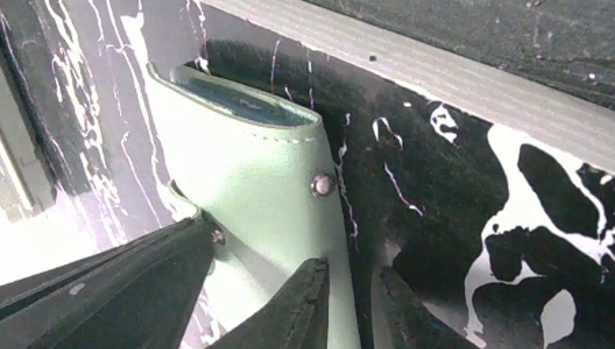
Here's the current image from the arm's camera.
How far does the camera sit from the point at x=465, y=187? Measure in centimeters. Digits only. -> 11.1
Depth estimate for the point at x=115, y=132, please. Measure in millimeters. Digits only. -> 280
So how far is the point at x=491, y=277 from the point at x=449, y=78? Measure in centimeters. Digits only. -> 4.1
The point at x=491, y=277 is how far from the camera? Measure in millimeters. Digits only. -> 116
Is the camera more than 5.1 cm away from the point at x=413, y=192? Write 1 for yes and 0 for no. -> 1
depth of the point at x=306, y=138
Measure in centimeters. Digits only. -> 13.4
